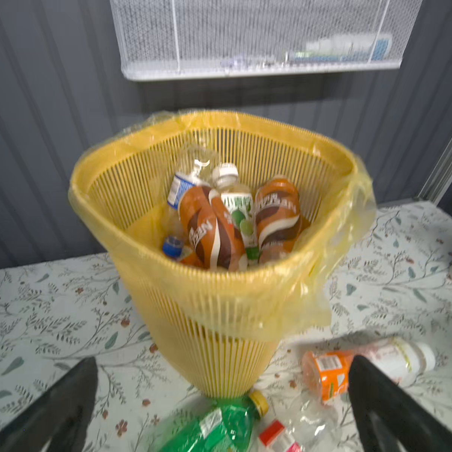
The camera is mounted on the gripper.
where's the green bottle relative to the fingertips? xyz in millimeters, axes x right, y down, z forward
-1, 192, 226
